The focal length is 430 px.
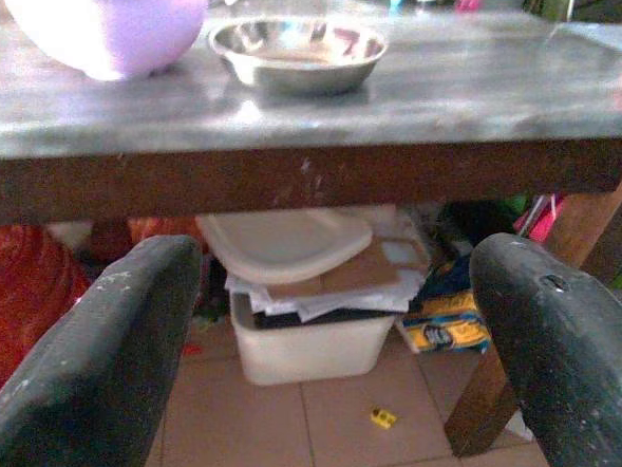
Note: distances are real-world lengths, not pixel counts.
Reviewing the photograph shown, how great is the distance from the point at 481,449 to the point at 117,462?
931 mm

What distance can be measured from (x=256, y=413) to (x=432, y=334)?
410mm

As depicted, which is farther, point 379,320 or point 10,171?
point 379,320

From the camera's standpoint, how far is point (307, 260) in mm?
817

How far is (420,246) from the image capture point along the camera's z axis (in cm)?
92.9

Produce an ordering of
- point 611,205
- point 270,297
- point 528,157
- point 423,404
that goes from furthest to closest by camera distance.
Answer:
1. point 423,404
2. point 270,297
3. point 611,205
4. point 528,157

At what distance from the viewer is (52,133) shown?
26.8 cm

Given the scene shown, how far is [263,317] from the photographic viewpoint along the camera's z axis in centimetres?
79.0

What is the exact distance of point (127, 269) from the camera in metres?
0.08

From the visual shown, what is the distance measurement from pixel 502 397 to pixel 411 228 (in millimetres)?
409

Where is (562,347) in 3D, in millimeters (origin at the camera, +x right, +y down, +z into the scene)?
(39, 18, 67)

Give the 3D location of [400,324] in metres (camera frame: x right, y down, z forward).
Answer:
(0.206, 0.210, 0.985)

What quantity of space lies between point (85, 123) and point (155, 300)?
24.8cm

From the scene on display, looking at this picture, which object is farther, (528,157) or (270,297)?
(270,297)

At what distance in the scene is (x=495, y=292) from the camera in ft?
0.29

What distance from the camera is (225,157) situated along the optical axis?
33.7 centimetres

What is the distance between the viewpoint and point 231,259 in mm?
809

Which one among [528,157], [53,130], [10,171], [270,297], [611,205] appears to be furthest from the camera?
[270,297]

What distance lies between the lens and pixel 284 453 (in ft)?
2.73

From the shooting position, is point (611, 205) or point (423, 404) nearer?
point (611, 205)

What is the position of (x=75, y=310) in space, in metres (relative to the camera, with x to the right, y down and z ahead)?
(-0.037, 0.012, 0.067)

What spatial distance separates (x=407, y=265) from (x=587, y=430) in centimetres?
82.6

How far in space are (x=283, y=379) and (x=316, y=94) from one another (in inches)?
28.96
